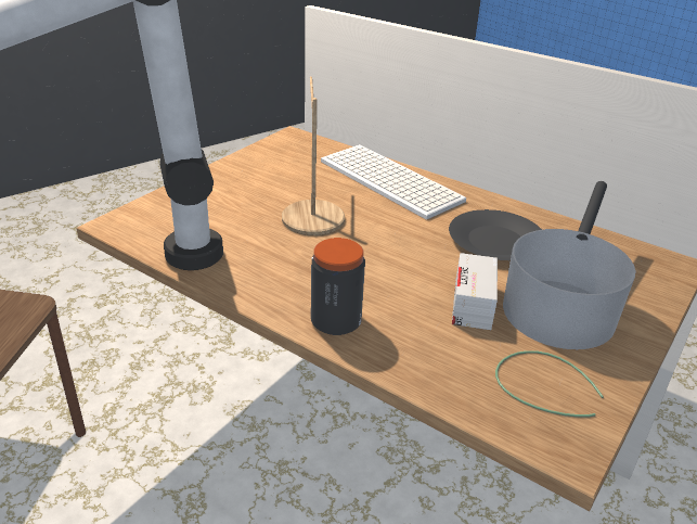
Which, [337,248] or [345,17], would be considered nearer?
[337,248]

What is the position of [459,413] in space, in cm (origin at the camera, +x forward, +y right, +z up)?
(101.6, 16.3, -22.4)

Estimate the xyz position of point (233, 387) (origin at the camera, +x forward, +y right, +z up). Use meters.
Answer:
(2.061, -0.348, -0.380)

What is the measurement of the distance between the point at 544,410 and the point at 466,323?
212 mm

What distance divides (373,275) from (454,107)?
569mm

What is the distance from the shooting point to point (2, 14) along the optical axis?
0.970 metres

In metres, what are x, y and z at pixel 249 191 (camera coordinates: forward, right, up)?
(1.559, -0.226, 0.162)

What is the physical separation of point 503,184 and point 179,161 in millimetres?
831

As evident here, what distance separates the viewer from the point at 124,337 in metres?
2.227

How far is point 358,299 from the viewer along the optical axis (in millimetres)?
1124

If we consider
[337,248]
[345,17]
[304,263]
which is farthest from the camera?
[345,17]

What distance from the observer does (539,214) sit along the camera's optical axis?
1523 millimetres

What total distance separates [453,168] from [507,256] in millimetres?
440

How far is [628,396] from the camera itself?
1062mm

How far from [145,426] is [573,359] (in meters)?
1.267

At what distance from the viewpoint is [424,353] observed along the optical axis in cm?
112.4

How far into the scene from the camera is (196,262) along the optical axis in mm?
1277

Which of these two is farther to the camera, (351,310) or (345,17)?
(345,17)

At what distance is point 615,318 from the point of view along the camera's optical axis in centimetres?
113.9

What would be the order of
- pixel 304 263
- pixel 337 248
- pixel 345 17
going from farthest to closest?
pixel 345 17
pixel 304 263
pixel 337 248

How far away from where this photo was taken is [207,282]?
1.260 meters

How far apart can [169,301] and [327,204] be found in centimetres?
111.1
